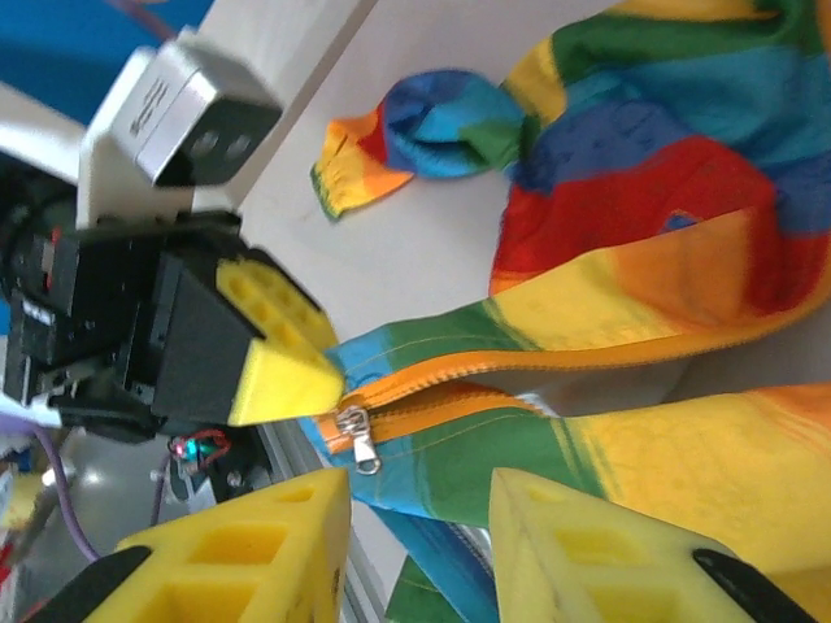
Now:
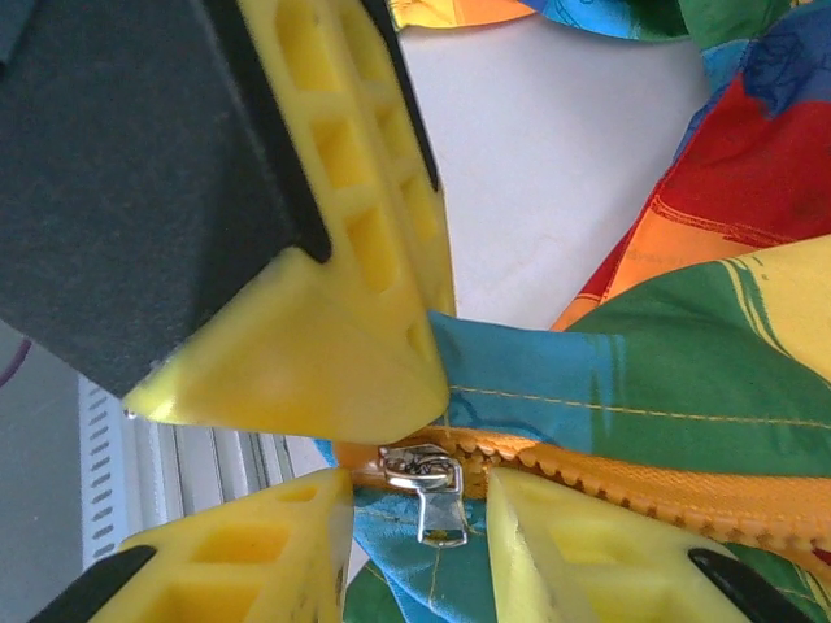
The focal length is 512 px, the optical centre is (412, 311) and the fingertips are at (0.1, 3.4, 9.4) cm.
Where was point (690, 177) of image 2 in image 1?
[514, 250]
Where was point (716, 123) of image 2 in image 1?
[514, 215]
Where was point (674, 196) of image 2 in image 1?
[507, 265]
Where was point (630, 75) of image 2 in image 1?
[479, 194]
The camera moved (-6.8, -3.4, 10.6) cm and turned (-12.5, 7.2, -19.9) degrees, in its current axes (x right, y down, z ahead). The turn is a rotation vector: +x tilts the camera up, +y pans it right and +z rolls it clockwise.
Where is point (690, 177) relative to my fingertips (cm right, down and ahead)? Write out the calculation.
In image 1: (514, 250)
Lens distortion: small
Corrected for the turn = (514, 250) rotated by (12.5, -7.2, 19.9) degrees = (487, 165)
Disparity in x = 487 - 690 = -203 px
Pixels from centre = 487 - 412 = 75 px
Depth = (focal length × move right - pixels from centre × move ahead) / disparity = (512 × (-6.8) - 75 × 10.6) / (-203) = (-3481.6 - 795) / (-203) = -4276.6 / (-203) = 21.1 cm
Right of the camera ≈ 11.6 cm
Down from the camera ≈ -5.6 cm
From the fingertips = (right, down, depth) - fingertips = (11.6, -5.6, 21.1) - (0.1, 3.4, 9.4) = (11.5, -9.0, 11.7) cm
Between the fingers? no
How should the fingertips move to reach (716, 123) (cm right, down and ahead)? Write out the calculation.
In image 1: (514, 215)
Lens distortion: small
Corrected for the turn = (514, 215) rotated by (12.5, -7.2, 19.9) degrees = (501, 130)
Disparity in x = 501 - 716 = -215 px
Pixels from centre = 501 - 412 = 89 px
Depth = (focal length × move right - pixels from centre × move ahead) / disparity = (512 × (-6.8) - 89 × 10.6) / (-215) = (-3481.6 - 943.4) / (-215) = -4425 / (-215) = 20.6 cm
Right of the camera ≈ 12.4 cm
Down from the camera ≈ -7.7 cm
From the fingertips = (right, down, depth) - fingertips = (12.4, -7.7, 20.6) - (0.1, 3.4, 9.4) = (12.3, -11.1, 11.2) cm
Between the fingers? no
